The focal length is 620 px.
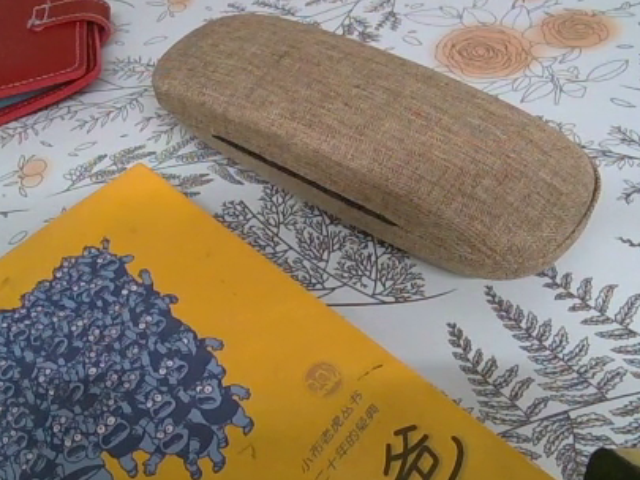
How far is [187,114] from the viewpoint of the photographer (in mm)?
219

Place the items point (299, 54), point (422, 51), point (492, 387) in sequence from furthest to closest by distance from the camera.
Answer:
point (422, 51) > point (299, 54) > point (492, 387)

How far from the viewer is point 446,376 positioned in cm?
17.2

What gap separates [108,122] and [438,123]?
5.62 inches

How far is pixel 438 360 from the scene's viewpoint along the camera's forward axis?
0.176 meters

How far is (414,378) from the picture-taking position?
15.2cm

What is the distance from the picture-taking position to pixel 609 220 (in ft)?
0.671

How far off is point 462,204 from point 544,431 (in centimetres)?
6.3

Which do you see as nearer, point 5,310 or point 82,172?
point 5,310

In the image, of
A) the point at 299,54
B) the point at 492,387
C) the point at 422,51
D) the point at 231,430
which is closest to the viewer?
the point at 231,430

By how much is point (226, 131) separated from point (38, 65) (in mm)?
107

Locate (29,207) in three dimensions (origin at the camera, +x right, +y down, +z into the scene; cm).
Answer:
(-11.1, -1.2, 22.6)

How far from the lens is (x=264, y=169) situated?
0.690ft

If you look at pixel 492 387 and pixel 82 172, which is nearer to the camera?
pixel 492 387

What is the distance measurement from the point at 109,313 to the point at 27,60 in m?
0.147

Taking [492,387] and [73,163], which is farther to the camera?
[73,163]

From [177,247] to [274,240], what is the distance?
0.035 metres

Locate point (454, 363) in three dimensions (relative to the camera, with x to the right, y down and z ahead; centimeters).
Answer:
(3.7, 3.5, 17.5)

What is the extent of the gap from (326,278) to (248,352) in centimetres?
4.5

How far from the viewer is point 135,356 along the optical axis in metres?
0.164

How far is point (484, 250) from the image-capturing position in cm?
16.9

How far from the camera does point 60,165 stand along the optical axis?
0.789 ft

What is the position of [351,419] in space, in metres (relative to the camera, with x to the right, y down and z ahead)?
(0.007, 0.043, 0.147)
